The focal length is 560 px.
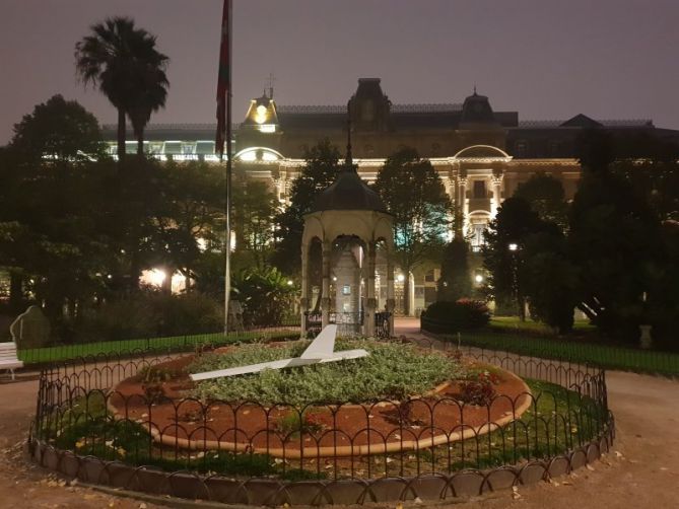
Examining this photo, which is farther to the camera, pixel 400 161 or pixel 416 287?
pixel 416 287

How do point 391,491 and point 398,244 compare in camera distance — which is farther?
point 398,244

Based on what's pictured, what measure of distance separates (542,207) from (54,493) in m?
44.2

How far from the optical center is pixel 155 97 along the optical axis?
36.3 m

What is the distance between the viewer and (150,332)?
2489 centimetres

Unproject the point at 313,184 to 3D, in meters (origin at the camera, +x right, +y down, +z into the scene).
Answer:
(-1.86, -4.96, 39.31)

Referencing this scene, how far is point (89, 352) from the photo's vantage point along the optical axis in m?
18.5

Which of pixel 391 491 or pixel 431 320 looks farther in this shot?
pixel 431 320

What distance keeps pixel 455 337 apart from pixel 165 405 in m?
17.5

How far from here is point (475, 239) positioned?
55562 millimetres

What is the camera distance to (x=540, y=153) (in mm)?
60406

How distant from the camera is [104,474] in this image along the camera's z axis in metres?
7.08

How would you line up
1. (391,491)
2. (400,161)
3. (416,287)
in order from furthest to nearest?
(416,287), (400,161), (391,491)

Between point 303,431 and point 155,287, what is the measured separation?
26930mm

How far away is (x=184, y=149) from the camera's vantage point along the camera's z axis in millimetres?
65188

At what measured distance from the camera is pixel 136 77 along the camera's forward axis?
35000 millimetres

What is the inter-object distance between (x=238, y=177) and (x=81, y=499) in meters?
45.8

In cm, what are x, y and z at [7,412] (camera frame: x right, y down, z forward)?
(-671, 319, 1130)

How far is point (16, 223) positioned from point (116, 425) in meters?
17.8

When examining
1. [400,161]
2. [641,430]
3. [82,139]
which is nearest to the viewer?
[641,430]

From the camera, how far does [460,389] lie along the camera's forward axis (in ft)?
34.1

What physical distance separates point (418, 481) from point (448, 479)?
0.38 meters

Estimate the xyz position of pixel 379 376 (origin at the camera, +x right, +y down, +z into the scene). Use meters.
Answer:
(0.76, 2.36, 10.77)
